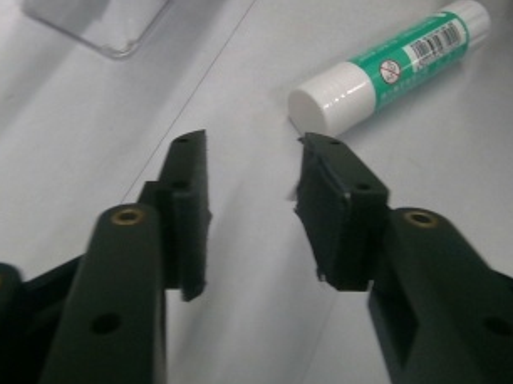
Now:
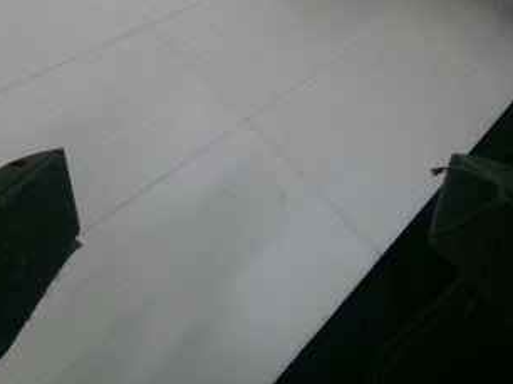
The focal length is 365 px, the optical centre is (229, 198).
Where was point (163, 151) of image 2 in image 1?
out of view
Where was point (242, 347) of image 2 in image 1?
out of view
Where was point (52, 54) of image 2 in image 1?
out of view
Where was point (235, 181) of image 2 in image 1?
out of view
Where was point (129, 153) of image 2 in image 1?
out of view
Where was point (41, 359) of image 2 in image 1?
out of view
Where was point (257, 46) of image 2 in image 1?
[219, 300]
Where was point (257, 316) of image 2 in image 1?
out of view
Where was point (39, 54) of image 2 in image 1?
out of view
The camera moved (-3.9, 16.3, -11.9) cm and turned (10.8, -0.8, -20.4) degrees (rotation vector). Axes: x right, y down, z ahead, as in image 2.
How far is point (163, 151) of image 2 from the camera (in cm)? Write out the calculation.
In image 1: out of view, so can't triangulate
Depth ≈ 19.7 cm
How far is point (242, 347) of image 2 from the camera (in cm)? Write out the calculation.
In image 1: out of view, so can't triangulate
Depth ≈ 16.3 cm
